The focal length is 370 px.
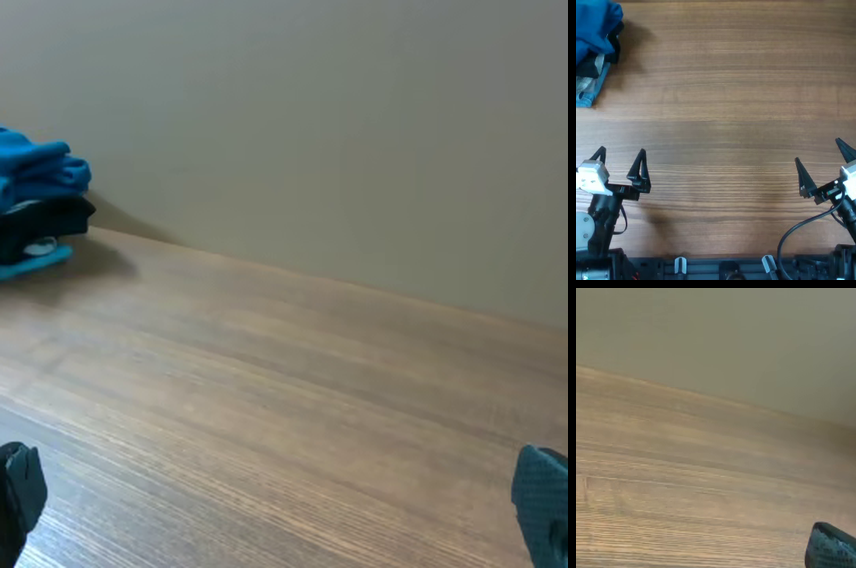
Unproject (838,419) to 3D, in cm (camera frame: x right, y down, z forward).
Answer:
(25.2, -2.0, 86.4)

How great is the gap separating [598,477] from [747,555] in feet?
0.552

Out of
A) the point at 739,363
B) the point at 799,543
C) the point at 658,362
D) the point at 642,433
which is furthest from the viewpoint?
the point at 739,363

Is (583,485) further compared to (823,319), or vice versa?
(823,319)

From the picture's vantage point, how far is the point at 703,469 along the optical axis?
18.93 inches

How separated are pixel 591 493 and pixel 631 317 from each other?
324 mm

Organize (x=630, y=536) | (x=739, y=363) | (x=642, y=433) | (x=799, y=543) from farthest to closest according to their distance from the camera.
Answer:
(x=739, y=363) > (x=642, y=433) > (x=799, y=543) > (x=630, y=536)

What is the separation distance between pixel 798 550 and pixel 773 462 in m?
0.171

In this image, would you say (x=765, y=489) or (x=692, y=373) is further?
(x=692, y=373)

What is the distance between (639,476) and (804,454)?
0.334m

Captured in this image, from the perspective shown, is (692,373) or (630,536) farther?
(692,373)

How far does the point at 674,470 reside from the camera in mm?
449

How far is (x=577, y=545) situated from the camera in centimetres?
29.4

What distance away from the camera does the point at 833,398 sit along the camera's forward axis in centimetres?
82.3

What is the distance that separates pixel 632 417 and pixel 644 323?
168 mm

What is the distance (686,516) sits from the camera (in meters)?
0.392

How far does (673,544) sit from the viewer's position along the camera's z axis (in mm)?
348

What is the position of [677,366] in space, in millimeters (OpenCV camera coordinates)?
(-68, -107, 650)

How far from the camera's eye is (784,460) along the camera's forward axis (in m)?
0.607

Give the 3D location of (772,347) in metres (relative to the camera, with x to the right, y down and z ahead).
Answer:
(0.097, -0.145, 0.697)

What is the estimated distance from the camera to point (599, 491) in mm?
359

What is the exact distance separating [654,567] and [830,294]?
0.556 meters

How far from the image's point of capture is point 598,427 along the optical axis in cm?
45.2
